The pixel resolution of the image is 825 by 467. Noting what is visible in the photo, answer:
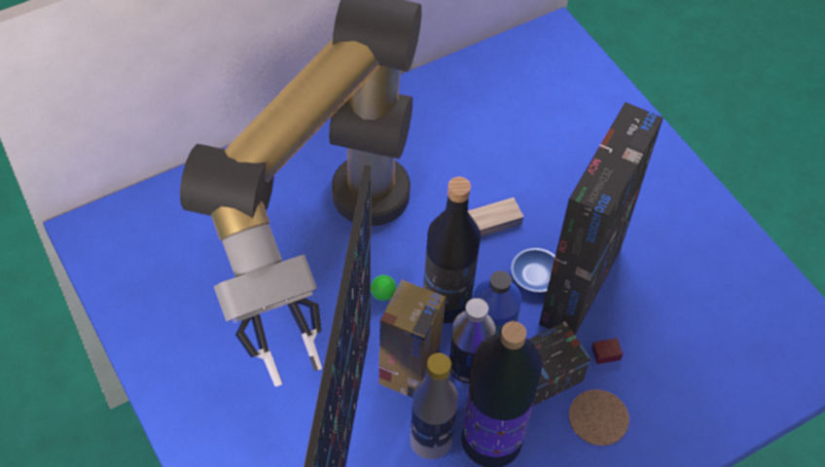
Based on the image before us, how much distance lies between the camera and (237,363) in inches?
69.03

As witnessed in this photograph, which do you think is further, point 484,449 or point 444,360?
point 484,449

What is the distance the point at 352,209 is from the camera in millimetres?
1875

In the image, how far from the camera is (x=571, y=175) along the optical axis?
1971mm

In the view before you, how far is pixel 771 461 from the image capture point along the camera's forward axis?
95.36 inches

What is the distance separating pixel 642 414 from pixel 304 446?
1.619ft

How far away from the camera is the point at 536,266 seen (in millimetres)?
1863

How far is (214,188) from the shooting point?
5.288 ft

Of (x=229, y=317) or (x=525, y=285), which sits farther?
(x=525, y=285)

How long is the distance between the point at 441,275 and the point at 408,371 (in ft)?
0.473

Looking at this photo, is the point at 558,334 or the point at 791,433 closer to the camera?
the point at 558,334

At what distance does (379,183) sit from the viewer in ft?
6.071

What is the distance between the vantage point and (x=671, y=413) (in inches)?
68.10

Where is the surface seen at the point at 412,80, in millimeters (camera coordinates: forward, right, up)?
(2079, -1, 269)

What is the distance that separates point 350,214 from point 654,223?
0.492 metres

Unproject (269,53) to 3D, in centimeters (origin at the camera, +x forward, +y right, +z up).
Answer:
(187.3, -22.7, 28.5)

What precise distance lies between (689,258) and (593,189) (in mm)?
408

